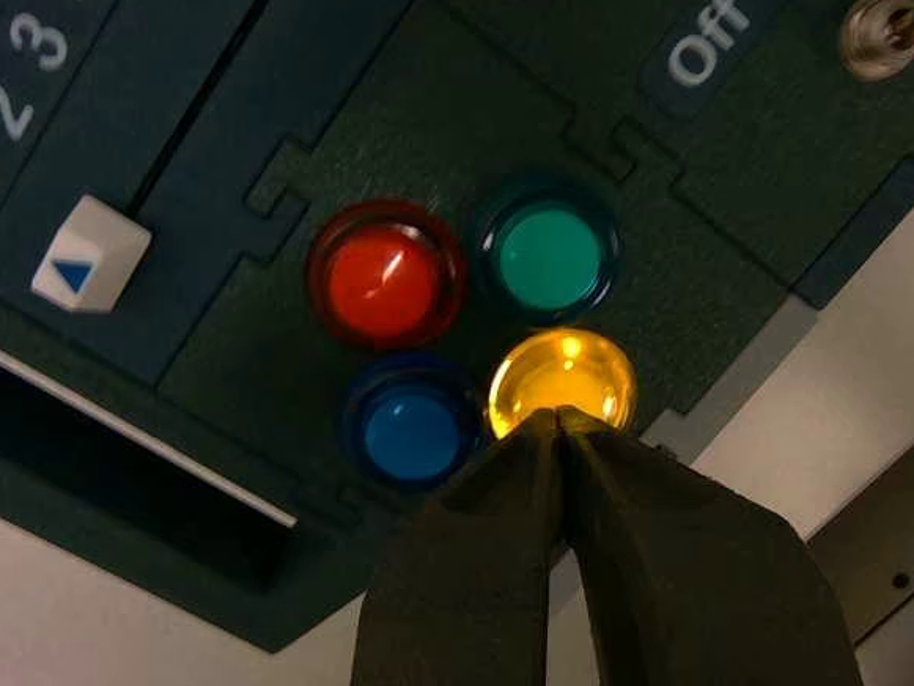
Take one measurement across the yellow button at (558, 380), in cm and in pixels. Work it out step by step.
True span ≈ 3.3 cm
Opposite edges: (490, 387), (634, 374)
Span in the image = sqrt((634 - 490)^2 + (387 - 374)^2) = 145 px
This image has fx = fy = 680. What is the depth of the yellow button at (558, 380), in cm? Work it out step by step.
Depth = focal length * true span / span in the image = 680 * 3.3 / 145 = 15.5 cm
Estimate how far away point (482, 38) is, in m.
0.134
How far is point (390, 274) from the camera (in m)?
0.137
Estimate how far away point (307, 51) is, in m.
0.132
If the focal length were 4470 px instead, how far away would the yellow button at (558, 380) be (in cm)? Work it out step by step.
Depth = focal length * true span / span in the image = 4470 * 3.3 / 145 = 101.7 cm
